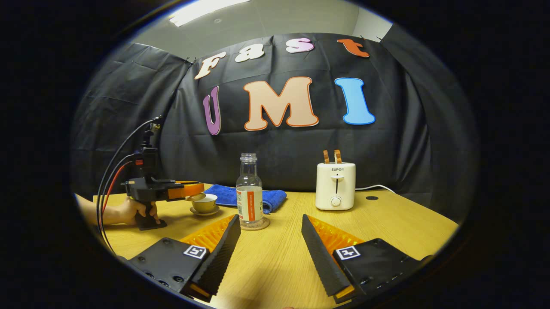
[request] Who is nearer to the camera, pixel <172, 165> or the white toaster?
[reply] white toaster
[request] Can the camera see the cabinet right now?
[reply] No.
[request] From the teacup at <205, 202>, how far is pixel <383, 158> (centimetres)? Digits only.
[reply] 72.0
